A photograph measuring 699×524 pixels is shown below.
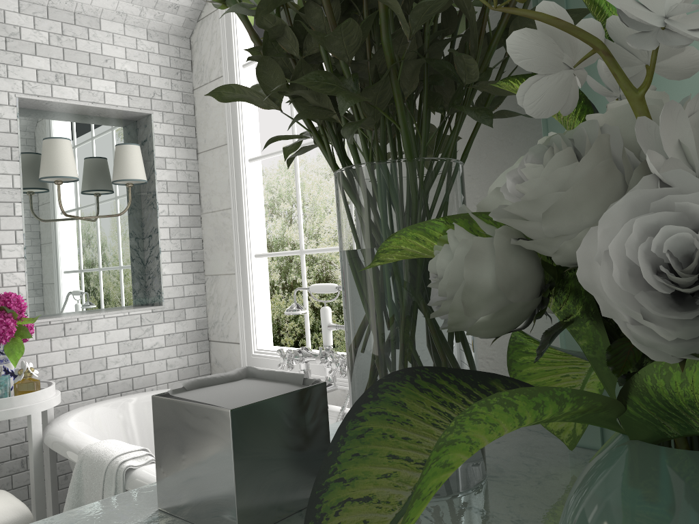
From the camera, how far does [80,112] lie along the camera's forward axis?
10.8 ft

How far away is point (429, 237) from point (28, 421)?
2501mm

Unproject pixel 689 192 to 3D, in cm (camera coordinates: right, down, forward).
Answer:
(16, -2, 28)

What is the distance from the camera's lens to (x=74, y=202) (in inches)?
129

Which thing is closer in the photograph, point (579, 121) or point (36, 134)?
point (579, 121)

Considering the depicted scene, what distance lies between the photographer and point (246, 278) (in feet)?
10.8

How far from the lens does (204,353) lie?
3.55 metres

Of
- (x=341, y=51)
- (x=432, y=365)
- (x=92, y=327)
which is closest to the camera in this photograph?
(x=341, y=51)

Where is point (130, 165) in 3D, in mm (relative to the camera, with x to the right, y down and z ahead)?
(-1160, -377, 3208)

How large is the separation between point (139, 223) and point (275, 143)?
7.99 meters

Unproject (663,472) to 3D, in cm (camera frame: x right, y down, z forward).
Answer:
(18, 13, 34)

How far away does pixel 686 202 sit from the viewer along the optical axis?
264 mm

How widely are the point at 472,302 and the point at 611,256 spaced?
10 cm

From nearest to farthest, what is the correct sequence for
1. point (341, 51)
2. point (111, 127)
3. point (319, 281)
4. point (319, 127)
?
1. point (341, 51)
2. point (319, 127)
3. point (111, 127)
4. point (319, 281)

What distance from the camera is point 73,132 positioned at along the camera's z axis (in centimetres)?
330

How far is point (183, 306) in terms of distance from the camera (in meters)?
3.48

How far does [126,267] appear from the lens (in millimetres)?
3451

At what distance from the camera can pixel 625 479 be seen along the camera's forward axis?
0.35m

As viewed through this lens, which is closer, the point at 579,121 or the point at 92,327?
the point at 579,121

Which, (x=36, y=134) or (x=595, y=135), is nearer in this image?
(x=595, y=135)

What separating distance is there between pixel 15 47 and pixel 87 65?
0.35m

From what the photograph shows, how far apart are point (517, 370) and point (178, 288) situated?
10.2ft

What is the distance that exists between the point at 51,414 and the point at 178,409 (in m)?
2.54
